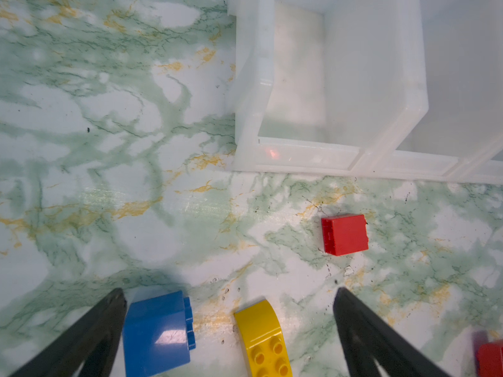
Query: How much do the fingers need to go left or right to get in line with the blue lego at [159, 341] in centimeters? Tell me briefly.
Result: Maybe 4.3 cm left.
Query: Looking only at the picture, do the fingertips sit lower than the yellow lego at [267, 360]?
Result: No.
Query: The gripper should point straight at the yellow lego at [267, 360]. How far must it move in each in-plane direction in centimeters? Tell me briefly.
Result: The move is 3.1 cm right and 10.6 cm down.
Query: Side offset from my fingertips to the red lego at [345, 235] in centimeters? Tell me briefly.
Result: Just about 11.3 cm right.
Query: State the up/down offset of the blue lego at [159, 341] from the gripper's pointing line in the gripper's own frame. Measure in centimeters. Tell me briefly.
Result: Just 6.2 cm down.
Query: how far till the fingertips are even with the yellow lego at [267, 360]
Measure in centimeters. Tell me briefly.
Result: Something like 2.7 cm.
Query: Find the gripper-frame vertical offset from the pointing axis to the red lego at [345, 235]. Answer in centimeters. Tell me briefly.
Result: You'd move 4.9 cm down.
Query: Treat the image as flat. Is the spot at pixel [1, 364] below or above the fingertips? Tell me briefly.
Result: The spot at pixel [1, 364] appears below the fingertips in the image.
